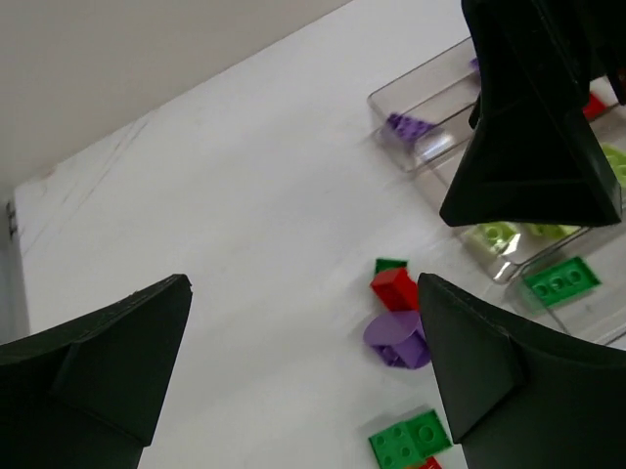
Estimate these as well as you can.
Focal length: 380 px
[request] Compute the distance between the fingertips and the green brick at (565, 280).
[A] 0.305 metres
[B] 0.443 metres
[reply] [A] 0.305 metres
